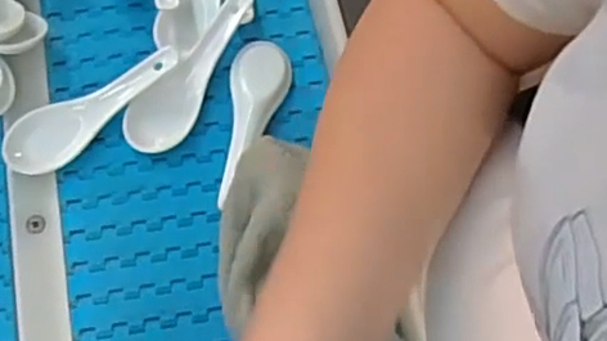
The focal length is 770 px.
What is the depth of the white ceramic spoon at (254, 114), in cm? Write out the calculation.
Opposite edges: (236, 55), (221, 208)
Physical size across the view: about 10.0 cm
Size in the image = sqrt((236 - 221)^2 + (208 - 55)^2) = 154 px
Distance from the camera = focal length * physical size / size in the image = 770 * 10.0 / 154 = 50.0 cm
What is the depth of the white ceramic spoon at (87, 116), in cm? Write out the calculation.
Opposite edges: (2, 149), (177, 64)
Physical size across the view: about 12.4 cm
Size in the image = sqrt((177 - 2)^2 + (149 - 64)^2) = 195 px
Distance from the camera = focal length * physical size / size in the image = 770 * 12.4 / 195 = 49.0 cm
